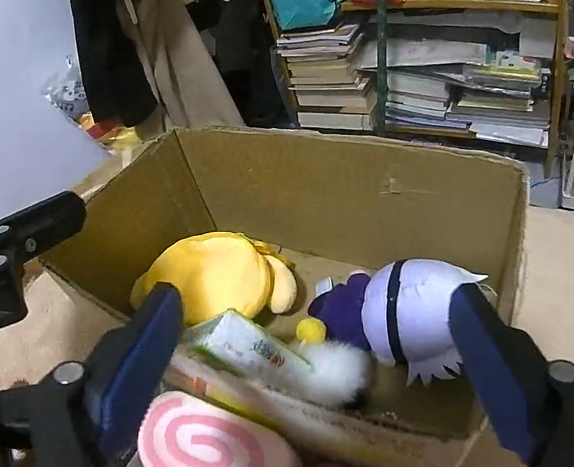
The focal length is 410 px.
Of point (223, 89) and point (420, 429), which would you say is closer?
point (420, 429)

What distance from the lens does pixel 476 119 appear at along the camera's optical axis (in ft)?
2.871

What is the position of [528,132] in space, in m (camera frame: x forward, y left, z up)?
(0.810, -0.556, 0.219)

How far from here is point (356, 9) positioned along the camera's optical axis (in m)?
0.807

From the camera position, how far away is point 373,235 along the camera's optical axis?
10.54 inches

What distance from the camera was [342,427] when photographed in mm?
135

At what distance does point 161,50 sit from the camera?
971mm

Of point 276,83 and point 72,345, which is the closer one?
point 72,345

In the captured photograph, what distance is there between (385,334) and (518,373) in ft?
0.471

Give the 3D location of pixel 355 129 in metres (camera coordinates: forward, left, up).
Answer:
(1.036, -0.177, 0.267)

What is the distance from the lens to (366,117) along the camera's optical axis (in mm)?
986

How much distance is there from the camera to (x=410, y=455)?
0.133 metres

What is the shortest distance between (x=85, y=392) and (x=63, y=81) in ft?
3.956

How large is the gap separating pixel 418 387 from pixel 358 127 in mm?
879

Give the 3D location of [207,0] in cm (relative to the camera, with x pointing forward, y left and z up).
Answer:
(94.5, 21.9, 60.3)

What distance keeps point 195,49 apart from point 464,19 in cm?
66.4

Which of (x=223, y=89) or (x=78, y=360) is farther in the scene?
(x=223, y=89)

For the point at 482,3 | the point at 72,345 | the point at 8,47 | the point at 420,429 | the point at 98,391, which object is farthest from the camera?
the point at 8,47

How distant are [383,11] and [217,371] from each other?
0.757 m

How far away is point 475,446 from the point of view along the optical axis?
19.1 centimetres

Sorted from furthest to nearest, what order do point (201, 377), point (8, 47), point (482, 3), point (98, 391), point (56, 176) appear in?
1. point (56, 176)
2. point (8, 47)
3. point (482, 3)
4. point (201, 377)
5. point (98, 391)

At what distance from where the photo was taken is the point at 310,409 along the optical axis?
0.131m

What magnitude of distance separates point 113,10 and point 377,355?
3.252 feet
